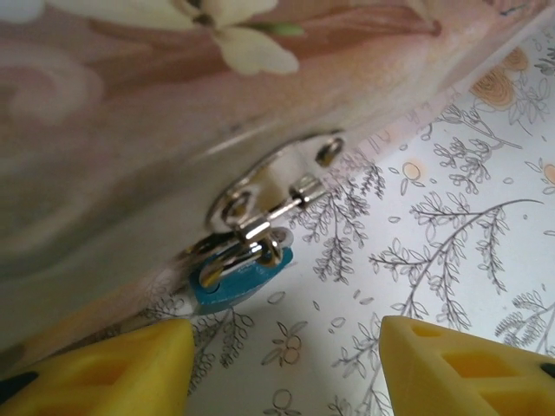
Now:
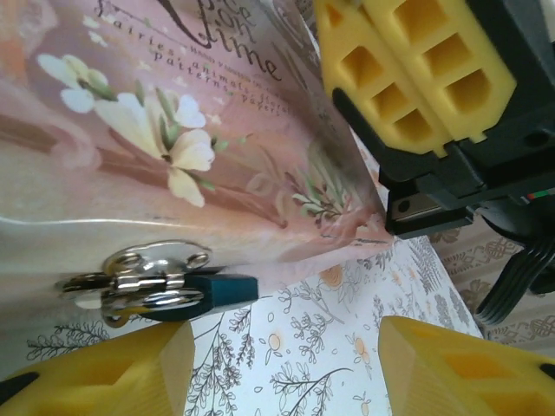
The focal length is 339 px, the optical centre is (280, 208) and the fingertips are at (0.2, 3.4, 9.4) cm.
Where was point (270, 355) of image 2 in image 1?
[406, 185]
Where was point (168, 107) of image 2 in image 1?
out of view
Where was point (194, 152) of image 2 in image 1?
out of view
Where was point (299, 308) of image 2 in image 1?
[445, 133]
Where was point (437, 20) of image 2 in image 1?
out of view
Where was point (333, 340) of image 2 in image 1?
[504, 168]
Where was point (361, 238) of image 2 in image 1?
out of view
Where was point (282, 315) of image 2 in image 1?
[419, 143]
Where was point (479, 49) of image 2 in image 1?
out of view
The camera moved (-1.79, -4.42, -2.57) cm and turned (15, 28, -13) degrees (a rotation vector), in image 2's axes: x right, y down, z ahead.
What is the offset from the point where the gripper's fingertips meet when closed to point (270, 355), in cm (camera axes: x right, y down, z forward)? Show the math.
In image 1: (406, 185)
Lens distortion: small
With the camera's turn undone = (406, 185) rotated by (-15, -28, 13) degrees = (228, 284)
Shift in y = 284 - 355 = -71 px
Pixels from centre = 284 - 208 = 76 px
Depth = (focal length × move down - pixels from centre × move ahead) / shift = (339 × (-4.42) - 76 × (-2.57)) / (-71) = (-1498.38 - (-195.32)) / (-71) = -1303.06 / (-71) = 18.4 cm
Right of the camera = (x - centre x) × depth / focal length = (270 - 280) × 18.4 / 339 = -0.5 cm
Down from the camera = (y - centre y) × depth / focal length = (355 - 208) × 18.4 / 339 = 8.0 cm
Offset = (right, down, depth) - fingertips = (-0.5, 8.0, 18.4) - (0.2, 3.4, 9.4) = (-0.7, 4.6, 9.0) cm
Between the fingers? no
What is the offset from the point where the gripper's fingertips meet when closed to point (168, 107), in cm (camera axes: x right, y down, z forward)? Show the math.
In image 1: out of view, so can't triangulate
Depth ≈ 7.6 cm
Right of the camera = (x - centre x) × depth / focal length = (168 - 280) × 7.6 / 339 = -2.5 cm
Down from the camera = (y - centre y) × depth / focal length = (107 - 208) × 7.6 / 339 = -2.3 cm
Offset = (right, down, depth) - fingertips = (-2.5, -2.3, 7.6) - (0.2, 3.4, 9.4) = (-2.7, -5.7, -1.8) cm
Between the fingers? no
